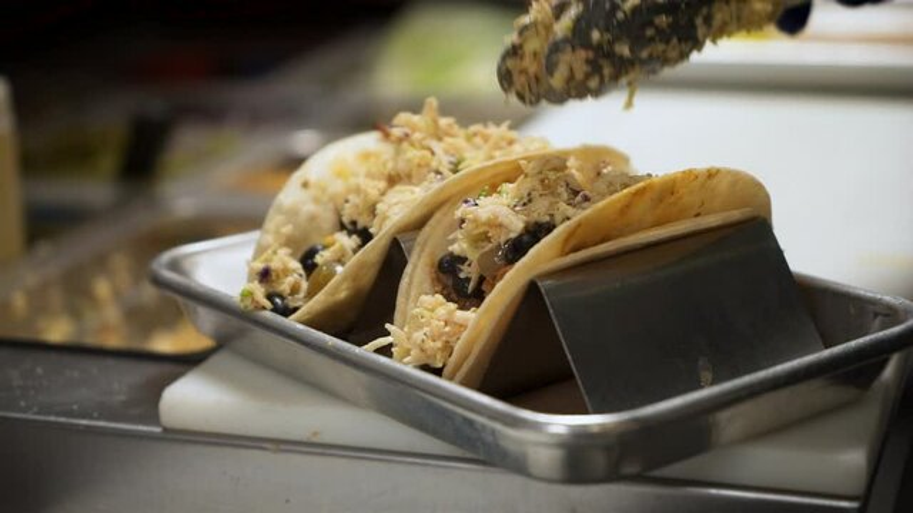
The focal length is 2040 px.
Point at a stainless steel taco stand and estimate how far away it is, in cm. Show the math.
Pixel: (658, 318)
Endpoints: (495, 355), (795, 284)
Size in pixels = sqrt((795 - 495)^2 + (355 - 284)^2) = 308 px
Physical size: about 9.5 cm
Distance = focal length * physical size / size in pixels = 2040 * 9.5 / 308 = 62.9 cm
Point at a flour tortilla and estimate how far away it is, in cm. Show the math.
Pixel: (568, 241)
Endpoints: (397, 324), (745, 173)
Size in pixels = sqrt((745 - 397)^2 + (324 - 173)^2) = 379 px
Physical size: about 11.9 cm
Distance = focal length * physical size / size in pixels = 2040 * 11.9 / 379 = 64.1 cm
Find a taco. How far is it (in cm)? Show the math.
Pixel: (531, 238)
Endpoints: (365, 346), (745, 173)
Size in pixels = sqrt((745 - 365)^2 + (346 - 173)^2) = 418 px
Physical size: about 13.3 cm
Distance = focal length * physical size / size in pixels = 2040 * 13.3 / 418 = 64.9 cm
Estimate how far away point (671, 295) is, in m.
0.626
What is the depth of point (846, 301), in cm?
65.9
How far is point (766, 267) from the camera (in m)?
0.653
